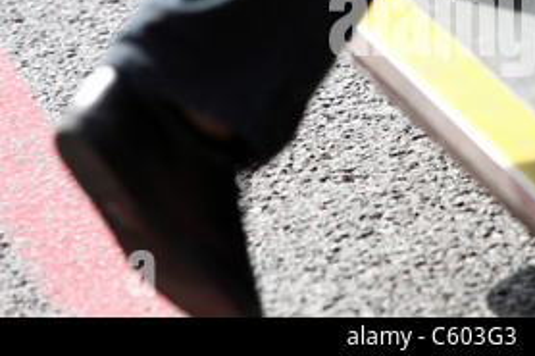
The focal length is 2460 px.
- grip width for the black shoe at pixel column 162, row 195: 0.12 m
- Euclidean distance the black shoe at pixel column 162, row 195 to the shoe sole at pixel column 151, row 237: 0.04 m
- the black shoe at pixel column 162, row 195 camera depth: 2.08 m
